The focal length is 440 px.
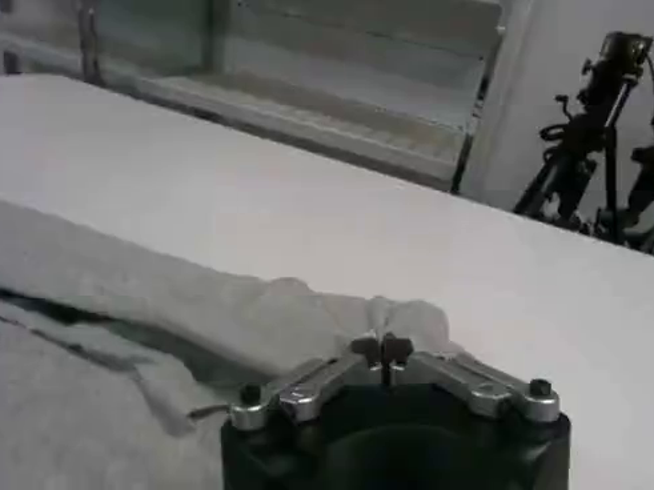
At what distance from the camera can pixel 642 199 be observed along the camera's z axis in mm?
935

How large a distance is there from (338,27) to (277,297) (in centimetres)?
123.1

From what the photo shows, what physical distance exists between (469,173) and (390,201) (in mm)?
865

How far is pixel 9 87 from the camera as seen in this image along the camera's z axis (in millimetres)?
753

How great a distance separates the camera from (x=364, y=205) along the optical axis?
52.8 cm

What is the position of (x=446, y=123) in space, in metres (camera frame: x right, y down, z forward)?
(0.358, -0.363, 1.292)

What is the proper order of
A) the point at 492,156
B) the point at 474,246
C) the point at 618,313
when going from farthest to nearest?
1. the point at 492,156
2. the point at 474,246
3. the point at 618,313

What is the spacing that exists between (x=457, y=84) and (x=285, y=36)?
22.31 inches

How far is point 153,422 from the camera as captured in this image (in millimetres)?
230

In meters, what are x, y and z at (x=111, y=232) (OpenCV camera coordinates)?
(-0.183, -0.011, 0.394)

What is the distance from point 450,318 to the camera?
1.141ft

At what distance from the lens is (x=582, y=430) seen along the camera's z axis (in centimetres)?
25.9

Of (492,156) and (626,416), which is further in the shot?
(492,156)

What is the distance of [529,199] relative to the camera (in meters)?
1.20

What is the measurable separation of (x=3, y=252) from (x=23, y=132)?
318 mm

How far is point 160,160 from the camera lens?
0.57 meters

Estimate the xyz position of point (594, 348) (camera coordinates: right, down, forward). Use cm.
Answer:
(21.8, 8.4, 33.6)

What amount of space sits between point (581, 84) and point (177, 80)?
116.9 centimetres

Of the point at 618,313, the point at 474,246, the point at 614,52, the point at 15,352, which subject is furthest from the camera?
the point at 614,52

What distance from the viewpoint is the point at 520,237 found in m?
0.51

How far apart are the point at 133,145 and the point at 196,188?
155mm

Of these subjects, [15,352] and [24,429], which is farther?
[15,352]

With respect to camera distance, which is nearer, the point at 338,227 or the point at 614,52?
the point at 338,227
